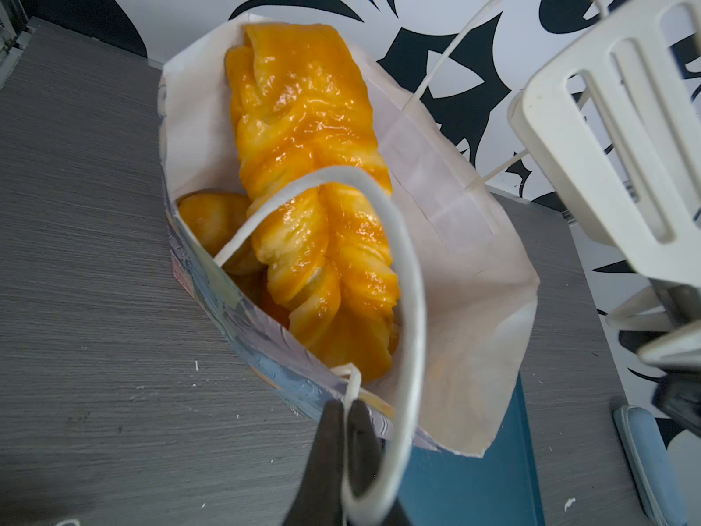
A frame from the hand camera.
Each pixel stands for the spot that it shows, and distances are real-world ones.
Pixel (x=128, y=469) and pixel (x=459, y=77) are 63.4 cm apart.
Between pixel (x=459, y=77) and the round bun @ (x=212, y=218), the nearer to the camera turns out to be the round bun @ (x=212, y=218).
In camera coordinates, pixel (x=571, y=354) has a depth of 63.5 cm.
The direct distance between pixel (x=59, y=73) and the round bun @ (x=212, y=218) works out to 36.9 cm.
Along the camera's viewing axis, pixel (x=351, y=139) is 17.1 cm out.
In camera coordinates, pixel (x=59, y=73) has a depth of 35.2 cm.
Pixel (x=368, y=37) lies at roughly 41.9 cm from the camera.
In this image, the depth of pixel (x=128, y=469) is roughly 27.0 cm.
